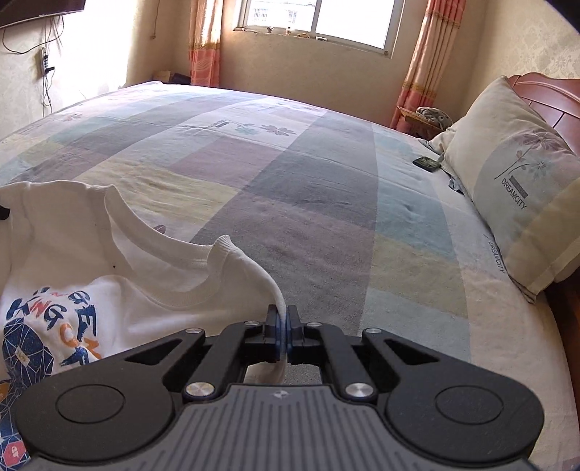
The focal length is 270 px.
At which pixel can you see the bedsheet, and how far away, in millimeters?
(308,203), 460 millimeters

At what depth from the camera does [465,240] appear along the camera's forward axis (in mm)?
471

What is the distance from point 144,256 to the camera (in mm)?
195

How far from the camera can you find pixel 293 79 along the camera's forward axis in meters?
1.970

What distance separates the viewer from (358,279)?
0.345m

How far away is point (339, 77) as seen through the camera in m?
1.855

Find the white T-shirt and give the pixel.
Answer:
(126, 282)

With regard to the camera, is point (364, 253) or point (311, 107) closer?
point (364, 253)

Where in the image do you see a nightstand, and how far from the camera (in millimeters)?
[417,121], 1324 millimeters

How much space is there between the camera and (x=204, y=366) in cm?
6.6

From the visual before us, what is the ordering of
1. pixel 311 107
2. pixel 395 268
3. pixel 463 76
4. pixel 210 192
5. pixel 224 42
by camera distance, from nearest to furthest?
pixel 395 268 → pixel 210 192 → pixel 311 107 → pixel 463 76 → pixel 224 42

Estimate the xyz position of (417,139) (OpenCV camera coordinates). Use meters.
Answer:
(0.707, -0.570, 1.191)

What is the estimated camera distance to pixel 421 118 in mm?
1297

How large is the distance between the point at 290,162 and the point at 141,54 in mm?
2294

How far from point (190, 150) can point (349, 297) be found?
47.2 centimetres

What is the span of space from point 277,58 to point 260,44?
220 millimetres

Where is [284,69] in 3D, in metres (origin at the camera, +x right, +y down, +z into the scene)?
(0.029, -1.538, 1.945)

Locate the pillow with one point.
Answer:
(515, 188)

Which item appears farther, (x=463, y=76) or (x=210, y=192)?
(x=463, y=76)

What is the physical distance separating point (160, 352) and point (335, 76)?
92.62 inches

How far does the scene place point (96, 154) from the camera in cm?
51.0
